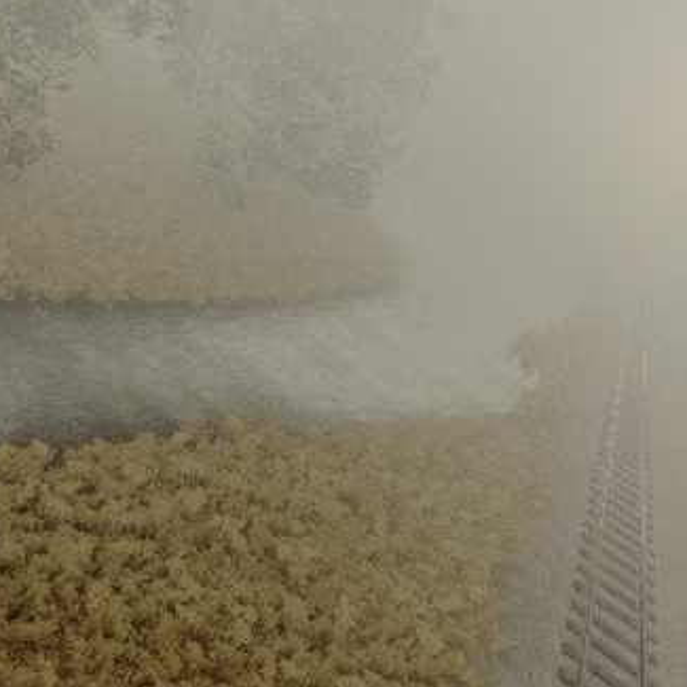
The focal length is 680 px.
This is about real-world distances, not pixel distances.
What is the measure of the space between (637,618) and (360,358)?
1353 centimetres

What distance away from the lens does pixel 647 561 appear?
21.4m

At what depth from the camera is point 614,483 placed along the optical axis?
25.9 m

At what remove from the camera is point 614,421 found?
105 feet

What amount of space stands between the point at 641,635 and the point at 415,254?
1298 inches

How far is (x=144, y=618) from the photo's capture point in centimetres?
1148

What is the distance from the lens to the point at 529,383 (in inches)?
1366

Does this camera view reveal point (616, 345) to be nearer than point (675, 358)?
Yes

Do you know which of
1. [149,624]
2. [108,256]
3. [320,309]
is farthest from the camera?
[320,309]

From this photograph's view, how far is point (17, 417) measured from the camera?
14.7 meters

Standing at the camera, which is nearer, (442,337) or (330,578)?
(330,578)

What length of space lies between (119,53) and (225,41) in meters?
27.9

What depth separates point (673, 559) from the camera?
903 inches

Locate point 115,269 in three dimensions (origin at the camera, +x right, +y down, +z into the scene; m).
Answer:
(-7.59, -2.34, 22.54)

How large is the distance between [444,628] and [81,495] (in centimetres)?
856

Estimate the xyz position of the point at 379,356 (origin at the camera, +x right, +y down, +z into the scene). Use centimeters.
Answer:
(146, 67, 2834)

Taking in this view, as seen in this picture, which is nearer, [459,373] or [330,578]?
[330,578]

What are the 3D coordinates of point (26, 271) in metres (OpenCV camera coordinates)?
(-9.12, -1.98, 19.40)

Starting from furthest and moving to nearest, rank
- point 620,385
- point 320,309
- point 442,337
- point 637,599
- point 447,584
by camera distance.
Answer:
point 620,385
point 442,337
point 320,309
point 637,599
point 447,584

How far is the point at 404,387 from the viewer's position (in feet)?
87.5

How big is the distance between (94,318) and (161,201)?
11.1 metres
